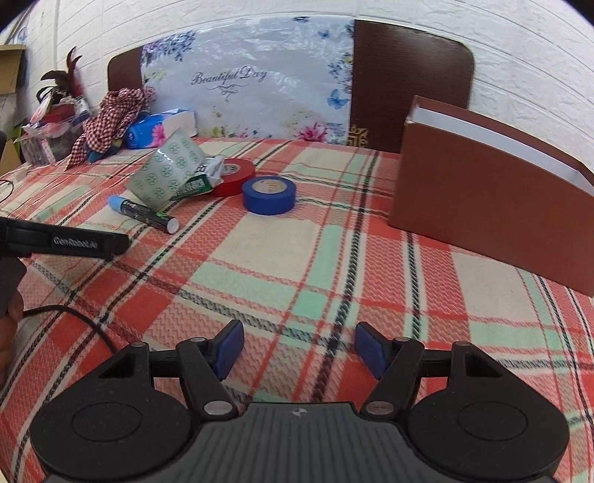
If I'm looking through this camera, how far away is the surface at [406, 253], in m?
~0.226 m
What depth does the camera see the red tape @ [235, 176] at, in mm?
~298 mm
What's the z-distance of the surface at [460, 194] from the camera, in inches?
~8.0 in
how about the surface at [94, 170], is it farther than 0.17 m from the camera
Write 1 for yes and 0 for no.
1
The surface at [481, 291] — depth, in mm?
~191 mm
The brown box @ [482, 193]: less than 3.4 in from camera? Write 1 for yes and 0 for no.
0
